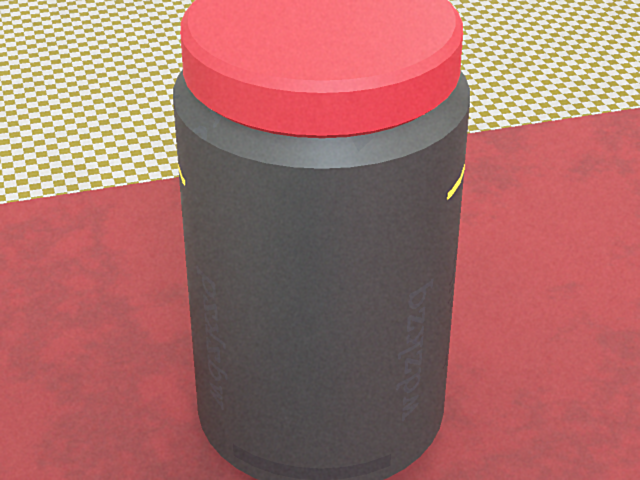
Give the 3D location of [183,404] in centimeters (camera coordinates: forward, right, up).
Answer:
(37.9, -4.2, -5.1)

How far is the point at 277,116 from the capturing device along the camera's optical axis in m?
0.275

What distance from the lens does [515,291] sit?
0.424 meters

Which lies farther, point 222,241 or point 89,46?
point 89,46

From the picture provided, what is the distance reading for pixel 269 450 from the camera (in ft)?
1.102

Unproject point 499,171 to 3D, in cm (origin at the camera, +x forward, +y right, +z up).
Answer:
(48.6, 7.2, 2.7)

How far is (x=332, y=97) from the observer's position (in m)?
0.271

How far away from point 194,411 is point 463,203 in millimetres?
148

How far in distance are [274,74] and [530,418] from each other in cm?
15.6

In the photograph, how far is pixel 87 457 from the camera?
0.360 m

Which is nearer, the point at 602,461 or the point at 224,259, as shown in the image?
the point at 224,259

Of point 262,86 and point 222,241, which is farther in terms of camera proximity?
point 222,241

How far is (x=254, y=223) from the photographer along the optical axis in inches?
11.48

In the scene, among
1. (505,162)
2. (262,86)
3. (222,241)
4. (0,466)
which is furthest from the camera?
(505,162)

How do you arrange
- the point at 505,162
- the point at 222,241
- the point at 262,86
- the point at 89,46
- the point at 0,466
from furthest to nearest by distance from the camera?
the point at 89,46
the point at 505,162
the point at 0,466
the point at 222,241
the point at 262,86

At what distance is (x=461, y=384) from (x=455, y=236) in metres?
0.082

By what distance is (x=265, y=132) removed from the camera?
0.281m

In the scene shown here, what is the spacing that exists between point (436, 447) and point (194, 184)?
4.66 inches

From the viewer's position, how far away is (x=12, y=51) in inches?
97.02

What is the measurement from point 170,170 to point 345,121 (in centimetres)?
185.4

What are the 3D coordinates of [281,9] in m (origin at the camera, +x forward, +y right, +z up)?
(0.299, -0.009, 0.057)

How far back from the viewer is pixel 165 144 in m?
2.177

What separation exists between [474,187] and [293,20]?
0.197 meters
